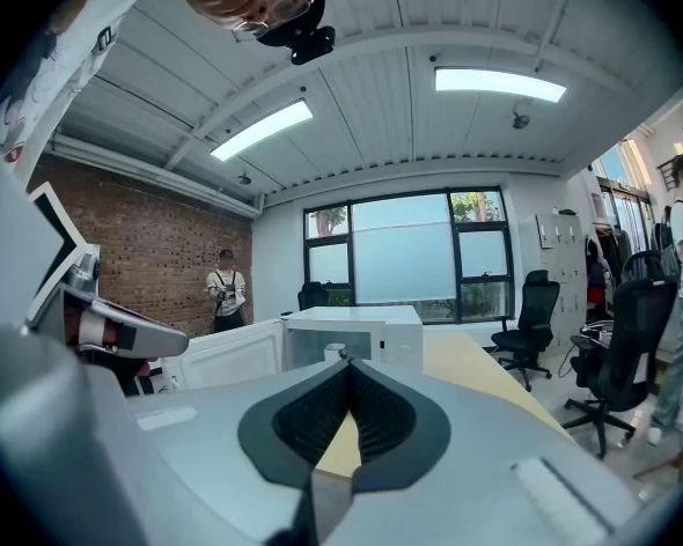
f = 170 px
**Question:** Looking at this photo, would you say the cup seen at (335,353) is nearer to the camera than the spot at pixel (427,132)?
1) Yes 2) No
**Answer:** 1)

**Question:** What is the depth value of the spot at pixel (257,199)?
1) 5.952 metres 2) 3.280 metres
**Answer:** 2)

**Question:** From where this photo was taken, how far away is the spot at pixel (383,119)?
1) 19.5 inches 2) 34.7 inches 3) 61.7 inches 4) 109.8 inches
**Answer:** 3)

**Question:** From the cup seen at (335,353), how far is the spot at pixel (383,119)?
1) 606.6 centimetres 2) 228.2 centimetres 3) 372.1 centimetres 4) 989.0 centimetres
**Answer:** 2)

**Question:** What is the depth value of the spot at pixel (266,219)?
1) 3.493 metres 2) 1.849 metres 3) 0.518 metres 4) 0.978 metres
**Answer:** 1)

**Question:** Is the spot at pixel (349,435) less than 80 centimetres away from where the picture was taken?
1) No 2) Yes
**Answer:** 2)

